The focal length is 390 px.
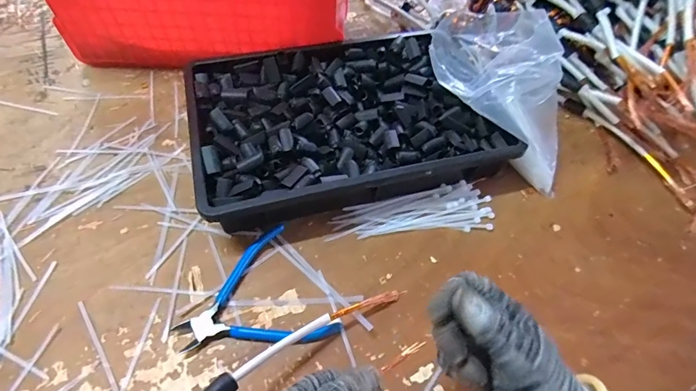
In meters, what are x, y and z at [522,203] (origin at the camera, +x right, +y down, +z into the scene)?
(0.212, 0.010, 0.474)

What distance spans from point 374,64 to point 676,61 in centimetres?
36.9

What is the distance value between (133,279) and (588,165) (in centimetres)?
56.1

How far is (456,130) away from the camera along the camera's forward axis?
18.90 inches

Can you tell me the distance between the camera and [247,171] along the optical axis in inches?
16.78

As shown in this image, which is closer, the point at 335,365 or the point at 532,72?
the point at 335,365

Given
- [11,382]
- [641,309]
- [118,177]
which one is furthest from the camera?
[118,177]

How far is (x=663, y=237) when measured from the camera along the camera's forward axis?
18.17 inches

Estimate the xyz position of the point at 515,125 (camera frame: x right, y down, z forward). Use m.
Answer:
(0.191, -0.080, 0.445)

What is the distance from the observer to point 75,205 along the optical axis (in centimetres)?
44.1

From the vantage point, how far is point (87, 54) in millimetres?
556

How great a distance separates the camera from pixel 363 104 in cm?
51.3

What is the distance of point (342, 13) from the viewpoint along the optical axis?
1.782 ft

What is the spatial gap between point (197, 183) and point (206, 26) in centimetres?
26.2

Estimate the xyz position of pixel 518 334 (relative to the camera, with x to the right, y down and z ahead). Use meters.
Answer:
(0.114, 0.093, 0.261)

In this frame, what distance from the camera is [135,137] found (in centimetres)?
50.5

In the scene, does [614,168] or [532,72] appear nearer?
[532,72]

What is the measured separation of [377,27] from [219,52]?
10.87 inches

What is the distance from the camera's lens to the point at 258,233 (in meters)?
0.440

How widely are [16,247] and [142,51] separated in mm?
306

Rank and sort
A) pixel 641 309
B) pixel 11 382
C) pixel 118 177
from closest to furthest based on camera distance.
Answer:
pixel 11 382
pixel 641 309
pixel 118 177

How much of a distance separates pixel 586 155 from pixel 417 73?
0.829 ft
